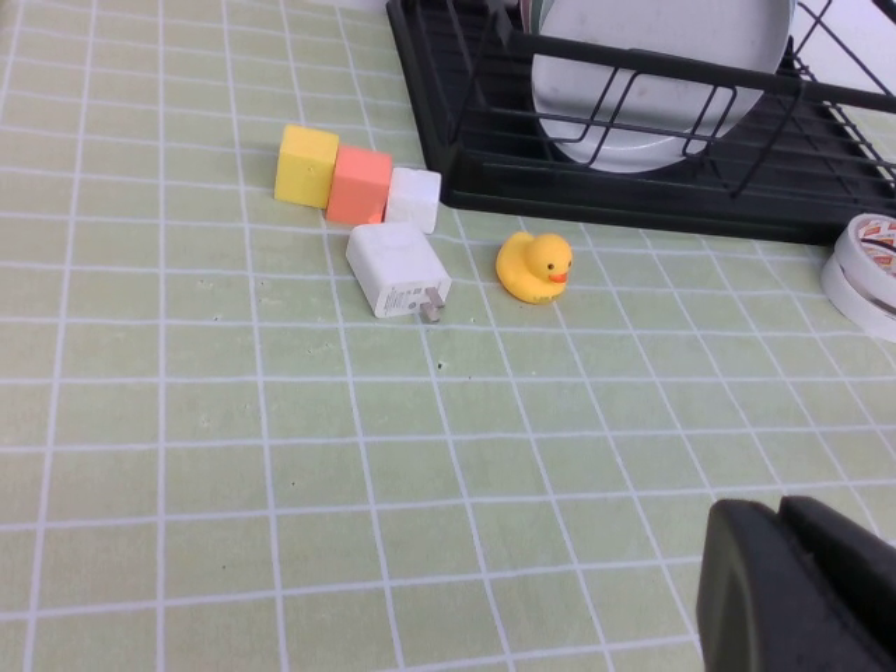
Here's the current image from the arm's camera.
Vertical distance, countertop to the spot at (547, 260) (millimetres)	33
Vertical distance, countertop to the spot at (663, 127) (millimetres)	46
